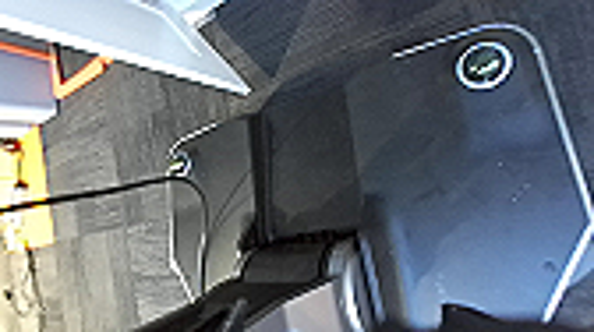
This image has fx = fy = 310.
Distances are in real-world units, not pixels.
**Calculate the distance from the spot at pixel (x=192, y=68) to the spot at pixel (x=259, y=294). Reply in plain English.**
Between the spot at pixel (x=192, y=68) and the spot at pixel (x=259, y=294), the distance is 49.9 centimetres.

**Determine the additional camera distance of the spot at pixel (x=132, y=121) over the spot at pixel (x=192, y=68). Reply in plain English.**
Relative to the spot at pixel (x=192, y=68), the spot at pixel (x=132, y=121) is further back by 49.7 centimetres.

**Find the distance between the spot at pixel (x=447, y=150) and the camera. Reply in plain English.**
Measured from the camera, the spot at pixel (x=447, y=150) is 38.0 centimetres away.

**Depth reading at the spot at pixel (x=302, y=40)? Reply in plain English.**
The camera is separated from the spot at pixel (x=302, y=40) by 78.8 centimetres.

**depth of the spot at pixel (x=535, y=181)
Reply in plain English.**
The range from the camera to the spot at pixel (x=535, y=181) is 33.2 centimetres.

**Is it the spot at pixel (x=100, y=270) or the spot at pixel (x=259, y=294) that's closer to the camera? Reply in plain English.**
Of the spot at pixel (x=259, y=294) and the spot at pixel (x=100, y=270), the one nearer the lens is the spot at pixel (x=259, y=294).

